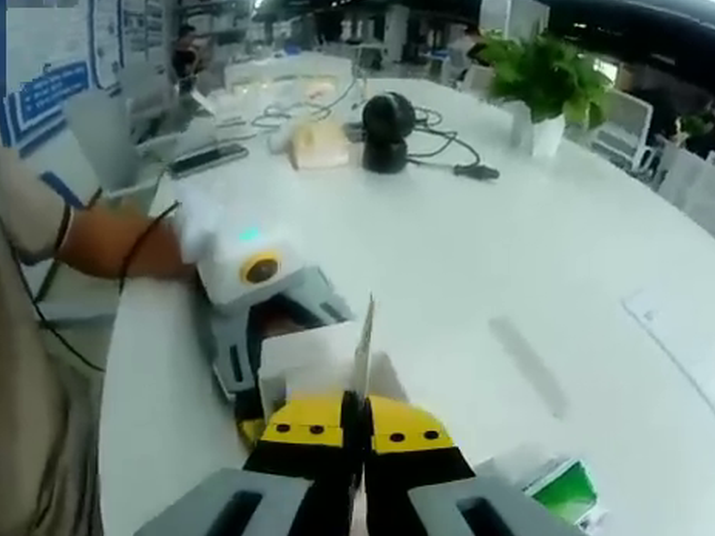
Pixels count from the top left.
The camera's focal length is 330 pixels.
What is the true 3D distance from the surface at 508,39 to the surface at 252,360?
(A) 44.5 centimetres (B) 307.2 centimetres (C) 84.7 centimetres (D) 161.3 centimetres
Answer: C
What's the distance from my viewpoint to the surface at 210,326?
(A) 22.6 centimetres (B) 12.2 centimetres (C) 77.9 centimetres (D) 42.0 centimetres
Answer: A
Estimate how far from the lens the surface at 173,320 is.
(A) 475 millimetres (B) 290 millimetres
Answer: B
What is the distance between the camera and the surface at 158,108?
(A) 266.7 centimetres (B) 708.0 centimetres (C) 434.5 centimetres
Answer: A
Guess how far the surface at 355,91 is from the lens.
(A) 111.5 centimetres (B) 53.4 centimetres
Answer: A
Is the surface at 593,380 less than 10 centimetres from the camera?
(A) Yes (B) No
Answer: B
